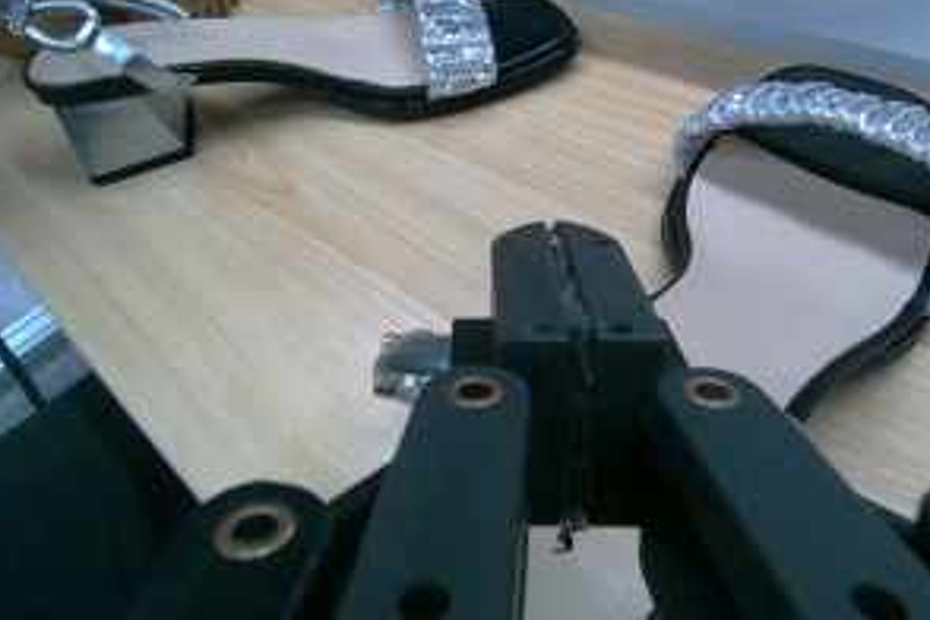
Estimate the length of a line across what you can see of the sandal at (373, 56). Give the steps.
Physical span ≈ 23.6 cm
Opposite edges: (27, 84), (576, 40)
Apparent span = sqrt((576 - 27)^2 + (84 - 40)^2) = 551 px
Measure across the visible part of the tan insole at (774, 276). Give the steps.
Physical span ≈ 5.6 cm
Opposite edges: (694, 243), (884, 322)
Apparent span = sqrt((884 - 694)^2 + (322 - 243)^2) = 206 px
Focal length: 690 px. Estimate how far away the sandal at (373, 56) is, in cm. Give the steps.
Depth = focal length * physical span / apparent span = 690 * 23.6 / 551 = 29.6 cm
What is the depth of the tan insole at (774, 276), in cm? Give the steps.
Depth = focal length * physical span / apparent span = 690 * 5.6 / 206 = 18.8 cm
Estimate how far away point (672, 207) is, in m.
0.234
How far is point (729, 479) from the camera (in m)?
0.057
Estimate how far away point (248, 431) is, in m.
0.211
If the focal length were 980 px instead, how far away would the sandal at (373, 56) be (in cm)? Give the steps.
Depth = focal length * physical span / apparent span = 980 * 23.6 / 551 = 42.0 cm
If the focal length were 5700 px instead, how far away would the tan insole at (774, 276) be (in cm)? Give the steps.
Depth = focal length * physical span / apparent span = 5700 * 5.6 / 206 = 155.0 cm
